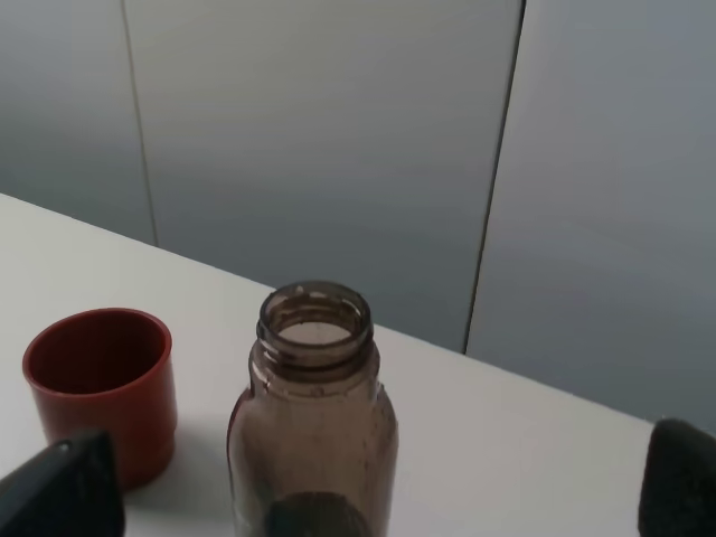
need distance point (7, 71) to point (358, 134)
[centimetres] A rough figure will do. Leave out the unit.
49
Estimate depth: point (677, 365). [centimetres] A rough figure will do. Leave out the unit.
62
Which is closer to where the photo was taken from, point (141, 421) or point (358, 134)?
point (141, 421)
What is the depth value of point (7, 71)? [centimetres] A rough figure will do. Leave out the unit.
86
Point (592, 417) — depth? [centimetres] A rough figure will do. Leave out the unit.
52
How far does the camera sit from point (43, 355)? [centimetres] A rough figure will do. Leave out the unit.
41
